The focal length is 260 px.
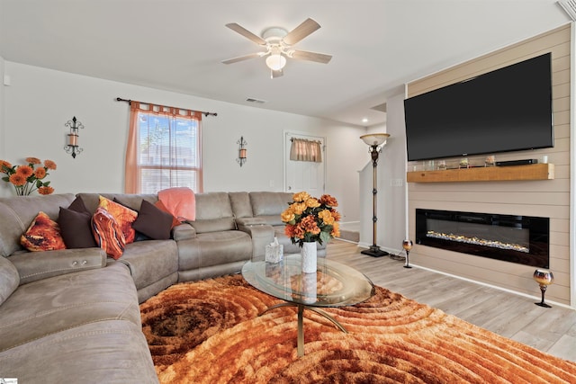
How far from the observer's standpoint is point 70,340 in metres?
0.92

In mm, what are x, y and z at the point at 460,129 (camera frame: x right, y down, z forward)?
(2054, -751, 3072)

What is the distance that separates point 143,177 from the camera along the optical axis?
3.99 meters

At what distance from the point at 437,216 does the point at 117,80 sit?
490 centimetres

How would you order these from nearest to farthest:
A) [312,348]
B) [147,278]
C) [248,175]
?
[312,348]
[147,278]
[248,175]

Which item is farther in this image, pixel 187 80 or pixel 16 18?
pixel 187 80

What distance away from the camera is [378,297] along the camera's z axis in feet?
8.04

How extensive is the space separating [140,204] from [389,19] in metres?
3.21

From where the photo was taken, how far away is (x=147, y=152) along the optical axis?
13.2ft

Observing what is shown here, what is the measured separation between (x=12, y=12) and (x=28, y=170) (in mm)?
1585

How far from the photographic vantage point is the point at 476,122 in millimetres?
2930

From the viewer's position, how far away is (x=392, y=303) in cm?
231

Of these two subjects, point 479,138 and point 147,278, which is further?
point 479,138

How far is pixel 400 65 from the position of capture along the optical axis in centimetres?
323

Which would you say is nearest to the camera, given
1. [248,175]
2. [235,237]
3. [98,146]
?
[235,237]

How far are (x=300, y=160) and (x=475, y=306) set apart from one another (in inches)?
156

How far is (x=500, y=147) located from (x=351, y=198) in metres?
3.82

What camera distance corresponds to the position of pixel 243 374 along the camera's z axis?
1.40 metres

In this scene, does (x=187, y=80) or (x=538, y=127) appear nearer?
(x=538, y=127)

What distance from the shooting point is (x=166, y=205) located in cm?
325

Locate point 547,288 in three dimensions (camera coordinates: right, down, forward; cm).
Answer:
(249, 92, 247)

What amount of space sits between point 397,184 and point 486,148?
1389 millimetres

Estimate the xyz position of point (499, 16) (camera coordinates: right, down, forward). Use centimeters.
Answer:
(188, -157, 230)
